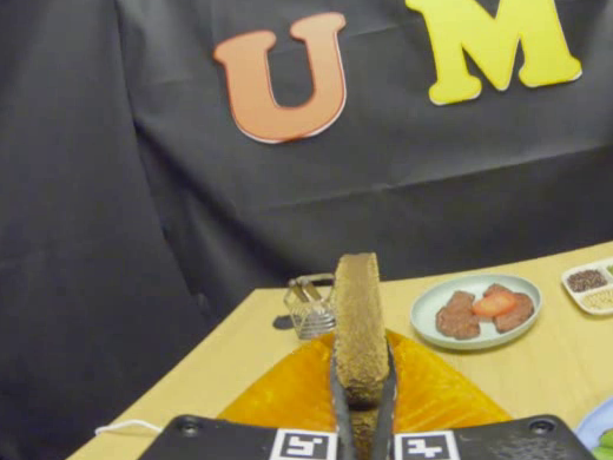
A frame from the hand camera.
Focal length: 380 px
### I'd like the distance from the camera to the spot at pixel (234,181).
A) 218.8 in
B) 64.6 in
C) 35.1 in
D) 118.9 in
C) 35.1 in

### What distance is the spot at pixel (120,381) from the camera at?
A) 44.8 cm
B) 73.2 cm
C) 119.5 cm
B) 73.2 cm

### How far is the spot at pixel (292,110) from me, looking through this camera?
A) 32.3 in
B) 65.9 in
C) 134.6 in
A) 32.3 in

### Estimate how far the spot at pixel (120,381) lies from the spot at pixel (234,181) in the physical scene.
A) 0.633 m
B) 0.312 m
A) 0.633 m

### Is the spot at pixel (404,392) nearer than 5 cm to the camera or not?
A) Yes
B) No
B) No

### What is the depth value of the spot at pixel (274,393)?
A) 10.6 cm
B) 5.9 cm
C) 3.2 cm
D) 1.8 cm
A) 10.6 cm

